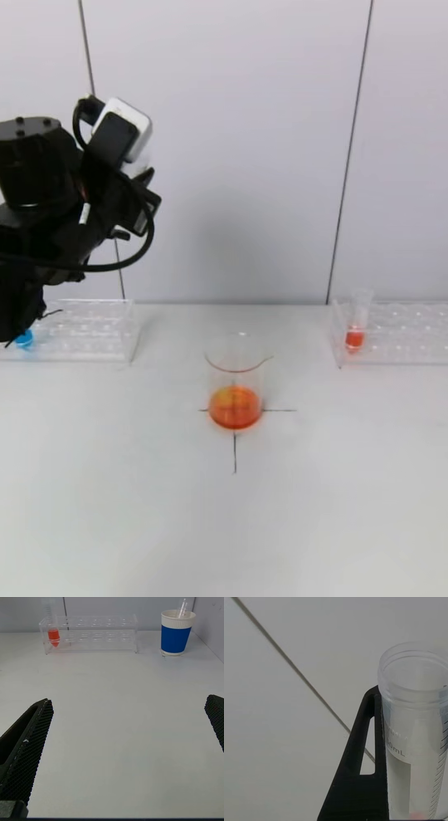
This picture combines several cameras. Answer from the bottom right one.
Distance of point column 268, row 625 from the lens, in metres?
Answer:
0.27 metres
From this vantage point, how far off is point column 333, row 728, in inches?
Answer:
13 inches
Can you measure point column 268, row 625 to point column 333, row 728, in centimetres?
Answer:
14 centimetres
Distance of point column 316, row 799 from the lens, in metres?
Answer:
0.40 metres
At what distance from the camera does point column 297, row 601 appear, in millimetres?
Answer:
264 millimetres
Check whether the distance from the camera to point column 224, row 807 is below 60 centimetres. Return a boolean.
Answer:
True
